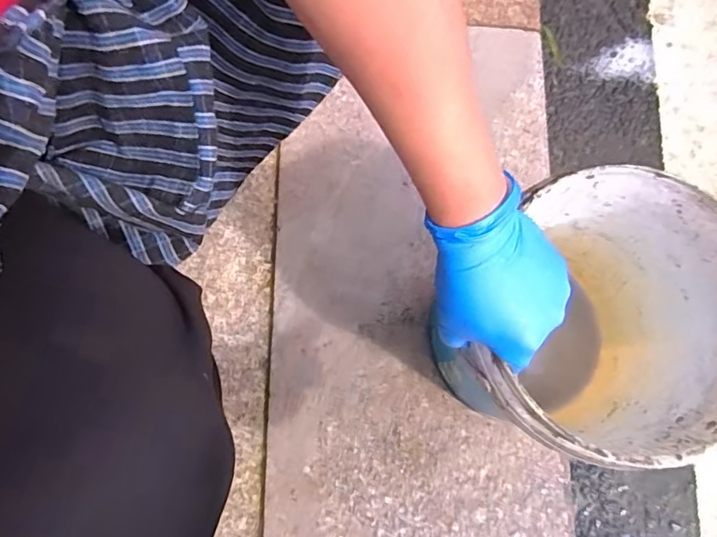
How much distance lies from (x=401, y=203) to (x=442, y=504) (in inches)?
12.58

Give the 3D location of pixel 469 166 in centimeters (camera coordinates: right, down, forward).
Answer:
(5.9, -5.4, 29.2)

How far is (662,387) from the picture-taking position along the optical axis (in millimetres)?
468

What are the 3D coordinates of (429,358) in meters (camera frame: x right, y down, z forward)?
(0.075, 0.095, 0.578)

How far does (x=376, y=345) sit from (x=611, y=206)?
0.263 m

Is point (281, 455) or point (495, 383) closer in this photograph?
point (495, 383)

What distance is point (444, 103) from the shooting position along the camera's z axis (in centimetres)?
26.5

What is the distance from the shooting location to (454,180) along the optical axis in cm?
29.4

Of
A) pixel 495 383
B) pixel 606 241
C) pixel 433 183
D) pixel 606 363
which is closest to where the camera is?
pixel 433 183

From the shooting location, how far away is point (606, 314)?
1.845 feet

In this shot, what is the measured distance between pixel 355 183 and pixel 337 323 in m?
0.161

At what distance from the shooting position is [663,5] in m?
0.775

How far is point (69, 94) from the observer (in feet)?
1.074

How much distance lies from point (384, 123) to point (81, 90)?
0.188 metres

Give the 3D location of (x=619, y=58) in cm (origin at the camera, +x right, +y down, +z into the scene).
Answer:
(35.4, -28.6, 75.0)

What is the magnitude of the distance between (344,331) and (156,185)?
0.965ft

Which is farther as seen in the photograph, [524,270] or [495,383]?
[495,383]

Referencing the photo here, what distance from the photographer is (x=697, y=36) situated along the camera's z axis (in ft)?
2.497

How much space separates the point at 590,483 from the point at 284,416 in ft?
1.220

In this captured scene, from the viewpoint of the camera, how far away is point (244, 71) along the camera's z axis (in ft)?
1.255

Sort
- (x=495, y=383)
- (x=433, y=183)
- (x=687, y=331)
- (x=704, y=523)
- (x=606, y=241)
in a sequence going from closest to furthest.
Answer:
(x=433, y=183) → (x=495, y=383) → (x=687, y=331) → (x=606, y=241) → (x=704, y=523)

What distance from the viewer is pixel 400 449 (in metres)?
0.555

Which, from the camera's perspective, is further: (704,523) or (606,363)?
(704,523)
